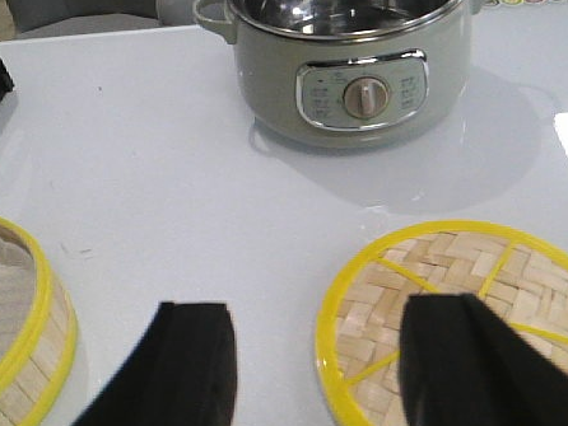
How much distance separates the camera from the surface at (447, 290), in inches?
Roughly 18.2 in.
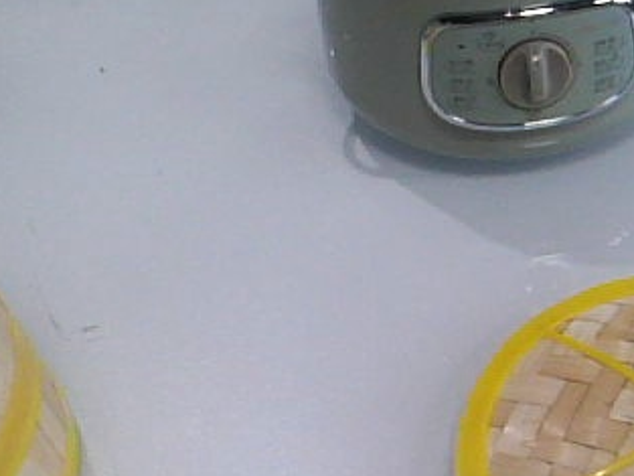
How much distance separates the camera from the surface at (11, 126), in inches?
Roughly 29.3 in.
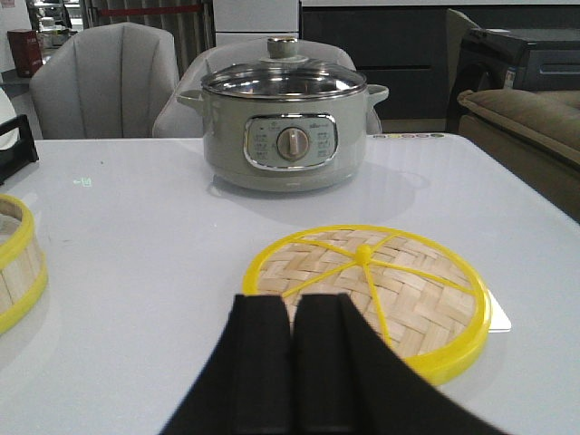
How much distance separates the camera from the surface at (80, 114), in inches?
Roughly 59.3 in.
